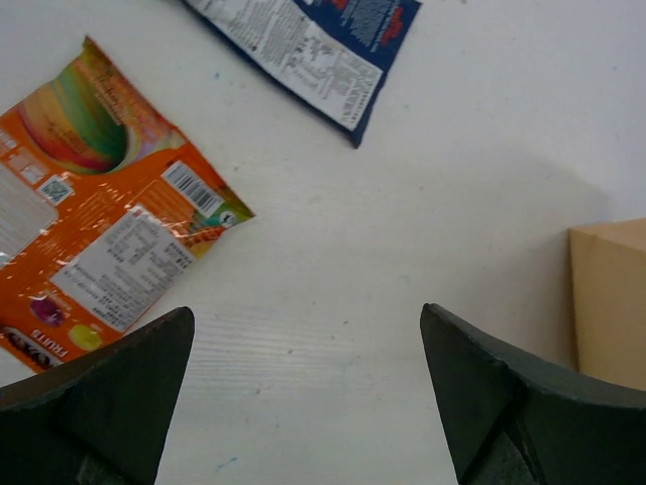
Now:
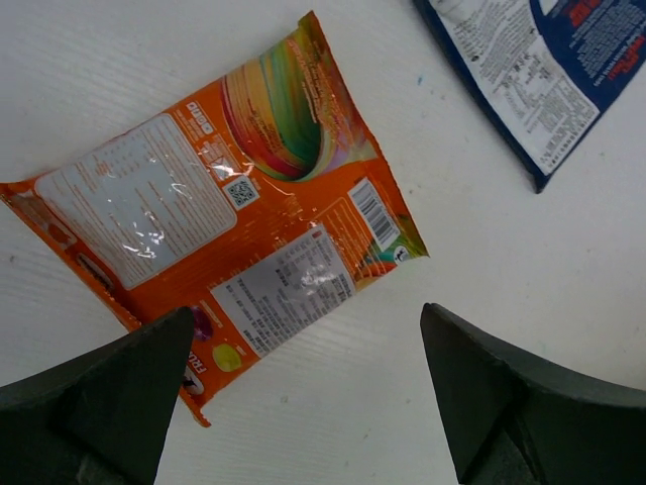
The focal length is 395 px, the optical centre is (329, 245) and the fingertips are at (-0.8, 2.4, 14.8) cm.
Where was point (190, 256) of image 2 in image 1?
[21, 253]
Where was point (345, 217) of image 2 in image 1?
[162, 195]
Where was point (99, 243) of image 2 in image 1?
out of view
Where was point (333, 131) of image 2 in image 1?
[138, 129]
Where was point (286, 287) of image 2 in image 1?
[121, 263]
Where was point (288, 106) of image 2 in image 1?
[86, 114]
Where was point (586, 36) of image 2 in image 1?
[354, 15]
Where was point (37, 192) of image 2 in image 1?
out of view
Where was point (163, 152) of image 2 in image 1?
out of view
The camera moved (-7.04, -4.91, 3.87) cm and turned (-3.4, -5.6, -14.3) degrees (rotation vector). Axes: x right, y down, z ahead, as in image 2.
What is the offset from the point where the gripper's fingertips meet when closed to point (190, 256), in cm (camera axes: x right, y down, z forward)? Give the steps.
Match in image 1: (21, 253)
Lens distortion: small
With the camera's turn undone = (21, 253) rotated by (3.4, 5.6, 14.3) degrees = (87, 163)
Parallax in x = 87 - 190 = -103 px
Pixels from centre = 87 - 329 = -242 px
Depth = (focal length * move right - pixels from centre * move ahead) / parallax = (395 * (-7.04) - (-242) * 3.87) / (-103) = (-2780.8 - (-936.54)) / (-103) = -1844.26 / (-103) = 17.9 cm
Right of the camera = (x - centre x) * depth / focal length = (190 - 329) * 17.9 / 395 = -6.3 cm
Down from the camera = (y - centre y) * depth / focal length = (256 - 245) * 17.9 / 395 = 0.5 cm
Offset = (right, down, depth) - fingertips = (-6.3, 0.5, 17.9) - (-0.8, 2.4, 14.8) = (-5.5, -1.9, 3.1) cm
If I closed now, would that point be between the fingertips? no
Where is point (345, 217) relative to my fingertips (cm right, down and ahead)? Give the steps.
Match in image 1: (162, 195)
Lens distortion: small
With the camera's turn undone = (162, 195) rotated by (3.4, 5.6, 14.3) degrees = (224, 139)
Parallax in x = 224 - 345 = -121 px
Pixels from centre = 224 - 329 = -105 px
Depth = (focal length * move right - pixels from centre * move ahead) / parallax = (395 * (-7.04) - (-105) * 3.87) / (-121) = (-2780.8 - (-406.35)) / (-121) = -2374.45 / (-121) = 19.6 cm
Right of the camera = (x - centre x) * depth / focal length = (345 - 329) * 19.6 / 395 = 0.8 cm
Down from the camera = (y - centre y) * depth / focal length = (217 - 245) * 19.6 / 395 = -1.4 cm
Offset = (right, down, depth) - fingertips = (0.8, -1.4, 19.6) - (-0.8, 2.4, 14.8) = (1.6, -3.8, 4.8) cm
If I closed now, would that point be between the fingertips? no
